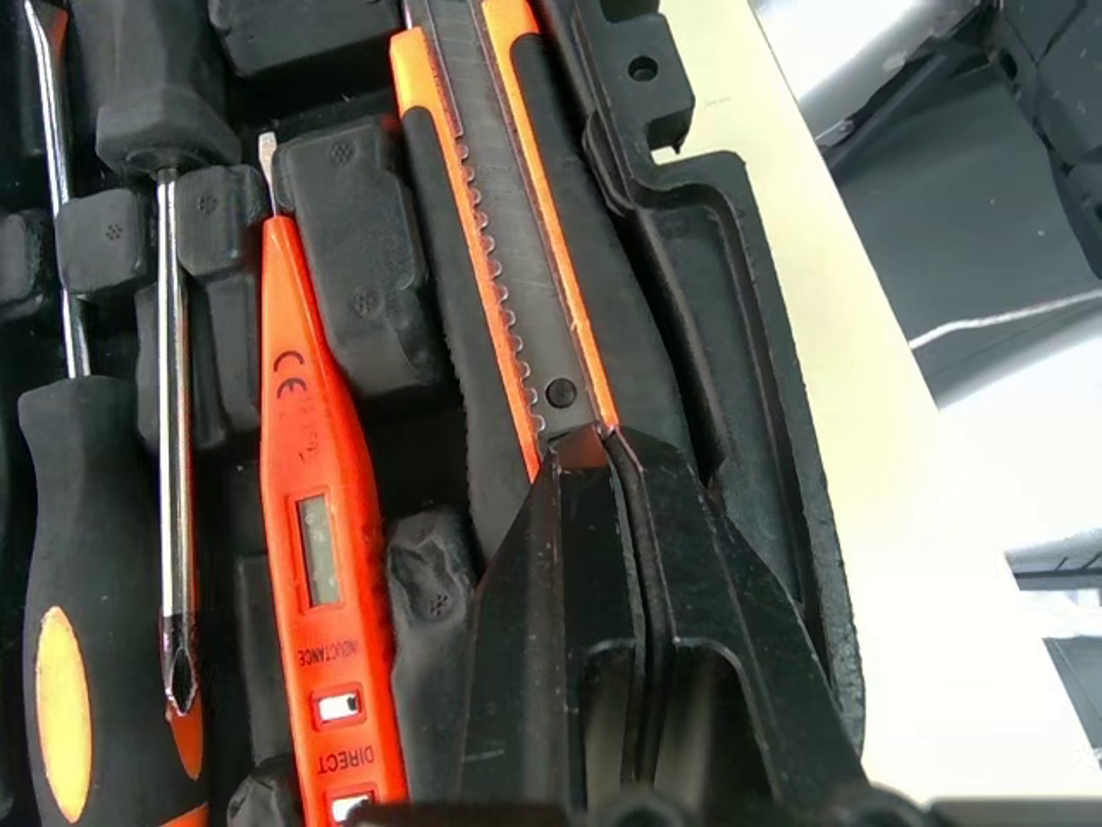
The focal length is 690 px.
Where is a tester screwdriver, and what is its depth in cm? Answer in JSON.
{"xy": [309, 517], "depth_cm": 10.5}
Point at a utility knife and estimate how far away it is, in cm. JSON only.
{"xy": [508, 240], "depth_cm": 11.2}
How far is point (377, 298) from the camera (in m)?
0.110
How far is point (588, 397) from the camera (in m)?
0.106
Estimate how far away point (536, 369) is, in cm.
10.8
